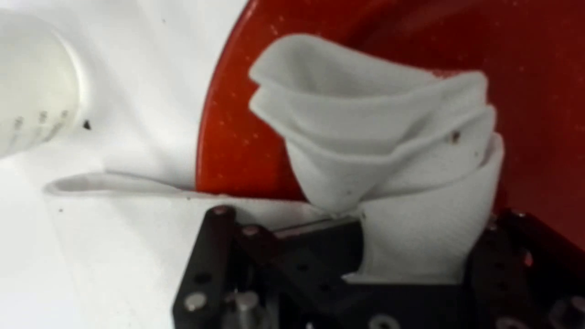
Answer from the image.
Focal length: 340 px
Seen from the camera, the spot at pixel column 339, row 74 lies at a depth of 122 mm.
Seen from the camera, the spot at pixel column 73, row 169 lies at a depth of 203 mm.
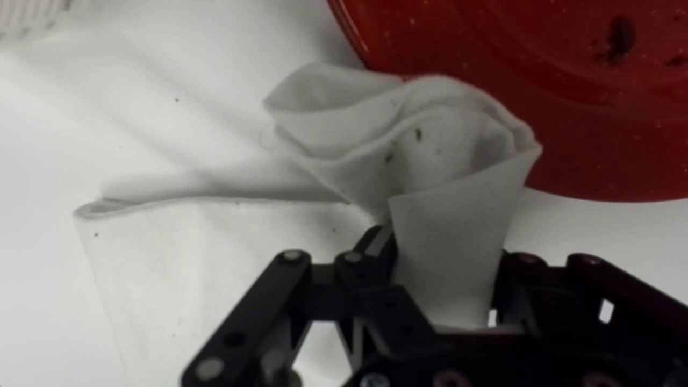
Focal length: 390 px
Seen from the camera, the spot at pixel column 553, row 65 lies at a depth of 149 mm.
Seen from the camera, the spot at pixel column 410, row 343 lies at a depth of 83 mm.
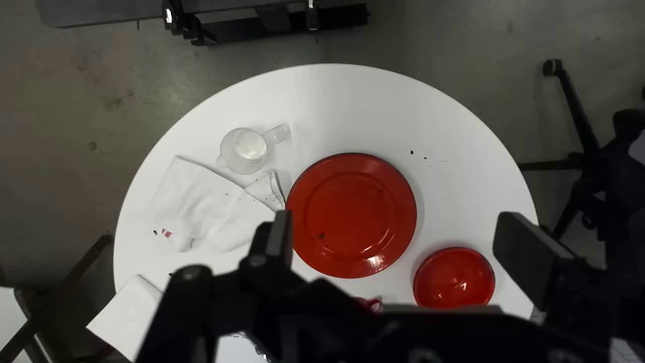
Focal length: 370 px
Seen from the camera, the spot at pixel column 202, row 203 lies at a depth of 751 mm.
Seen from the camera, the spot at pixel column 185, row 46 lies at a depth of 1386 mm.
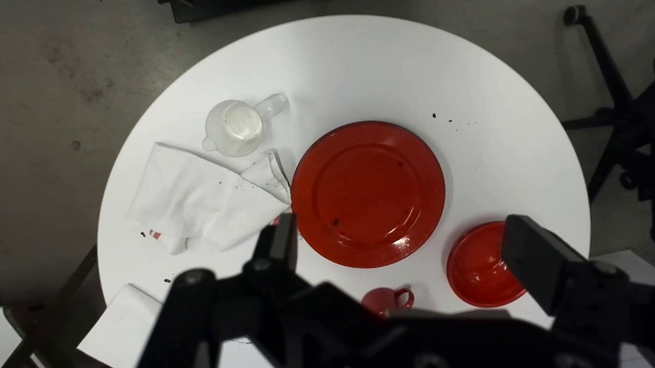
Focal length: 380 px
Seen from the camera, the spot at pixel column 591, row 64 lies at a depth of 1348 mm.
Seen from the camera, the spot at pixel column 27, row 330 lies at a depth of 1061 mm.
